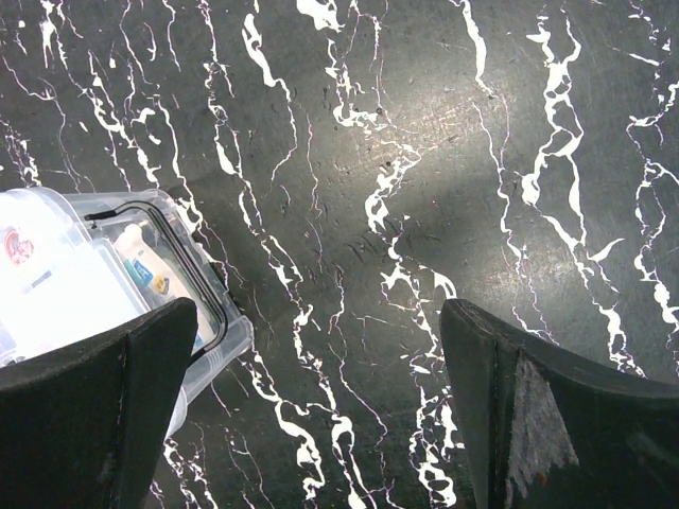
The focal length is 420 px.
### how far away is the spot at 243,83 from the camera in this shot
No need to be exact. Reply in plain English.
From where the picture was taken, the spot at 243,83 is about 31cm away.

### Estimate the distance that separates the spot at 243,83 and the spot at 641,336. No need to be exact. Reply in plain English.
Measured point to point, the spot at 243,83 and the spot at 641,336 are 34cm apart.

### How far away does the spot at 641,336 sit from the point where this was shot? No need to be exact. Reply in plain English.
The camera sees the spot at 641,336 at a depth of 28cm.

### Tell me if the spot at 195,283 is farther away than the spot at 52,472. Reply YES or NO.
YES

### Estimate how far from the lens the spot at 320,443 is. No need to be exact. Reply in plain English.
Along the camera's viewing axis, the spot at 320,443 is 36cm out.

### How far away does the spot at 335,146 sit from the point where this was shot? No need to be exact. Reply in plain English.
Judging by eye, the spot at 335,146 is 31cm from the camera.

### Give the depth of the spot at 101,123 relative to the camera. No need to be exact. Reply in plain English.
From the viewpoint of this photo, the spot at 101,123 is 35cm away.

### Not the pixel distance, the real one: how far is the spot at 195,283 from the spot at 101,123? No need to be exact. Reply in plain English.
The real-world distance between the spot at 195,283 and the spot at 101,123 is approximately 18cm.

